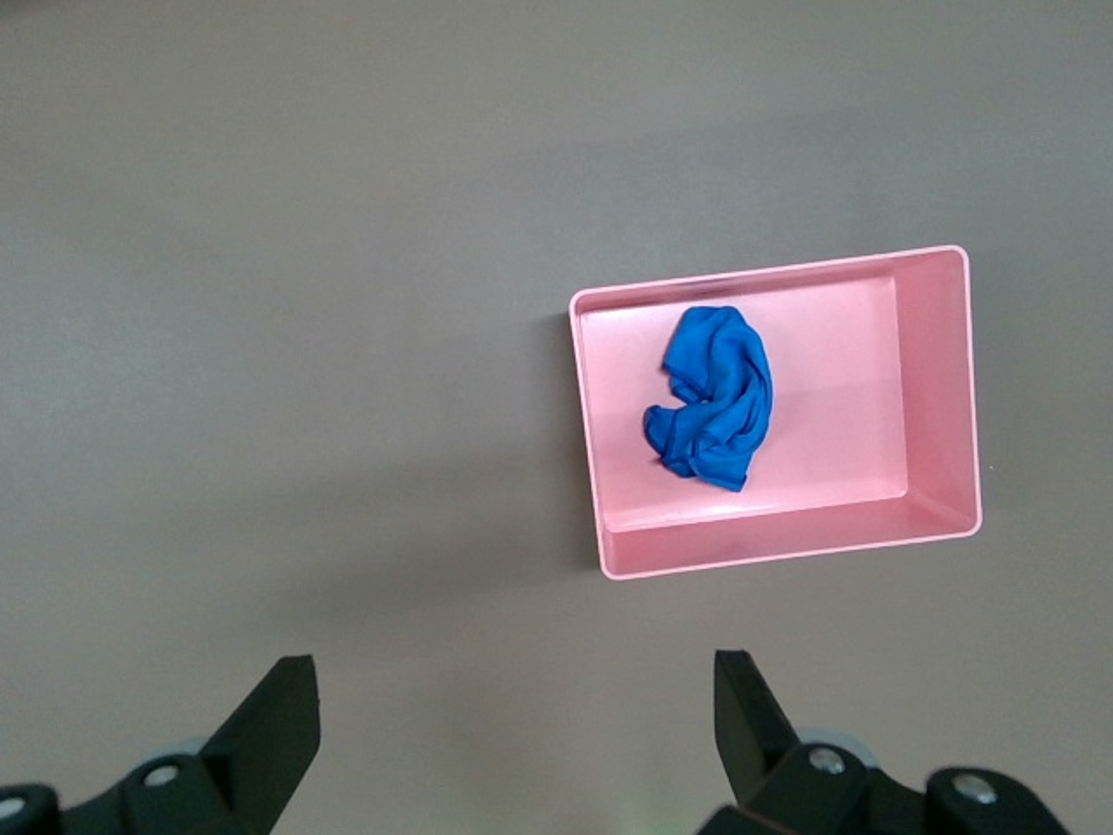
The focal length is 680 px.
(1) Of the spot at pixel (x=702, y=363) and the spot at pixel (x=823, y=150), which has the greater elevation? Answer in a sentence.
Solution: The spot at pixel (x=702, y=363) is higher.
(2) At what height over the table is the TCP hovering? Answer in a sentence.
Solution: The tips are 47.9 centimeters up.
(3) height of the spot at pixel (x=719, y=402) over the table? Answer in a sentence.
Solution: It's 3.7 centimeters up.
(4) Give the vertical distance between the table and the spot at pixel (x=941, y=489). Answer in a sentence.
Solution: It's 4.2 centimeters up.
